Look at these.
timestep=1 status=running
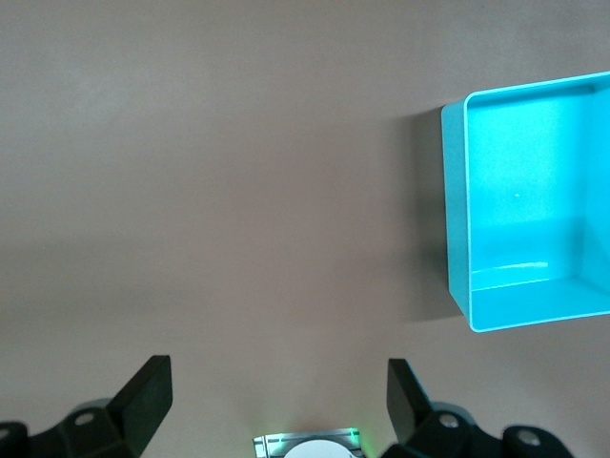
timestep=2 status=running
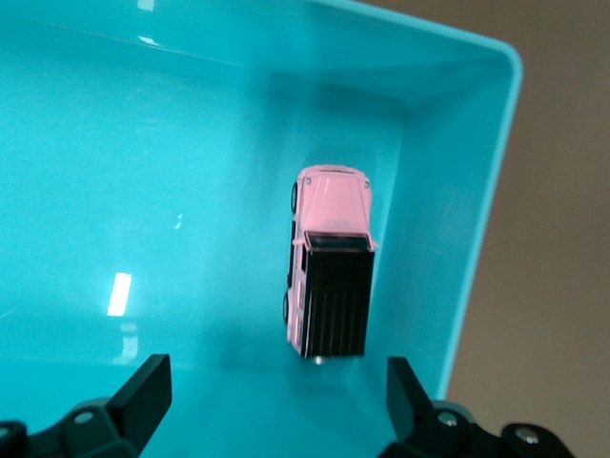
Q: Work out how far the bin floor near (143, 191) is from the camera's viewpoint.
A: approximately 25.1 cm
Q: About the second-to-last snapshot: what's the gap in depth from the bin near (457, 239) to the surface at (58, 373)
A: approximately 10.3 cm
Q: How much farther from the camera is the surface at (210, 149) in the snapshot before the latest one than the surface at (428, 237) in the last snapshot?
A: 30.6 cm
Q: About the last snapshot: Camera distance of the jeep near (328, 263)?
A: approximately 23.5 cm
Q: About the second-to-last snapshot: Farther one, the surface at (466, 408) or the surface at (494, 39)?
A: the surface at (466, 408)
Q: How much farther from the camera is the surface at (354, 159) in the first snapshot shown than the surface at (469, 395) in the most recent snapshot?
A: 22.4 cm
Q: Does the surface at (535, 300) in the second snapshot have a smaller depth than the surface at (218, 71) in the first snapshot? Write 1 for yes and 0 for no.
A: 1
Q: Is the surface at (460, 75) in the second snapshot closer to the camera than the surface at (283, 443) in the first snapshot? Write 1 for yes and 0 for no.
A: 1
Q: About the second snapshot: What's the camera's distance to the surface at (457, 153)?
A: approximately 21.7 cm
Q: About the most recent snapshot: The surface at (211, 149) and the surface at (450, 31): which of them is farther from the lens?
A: the surface at (211, 149)
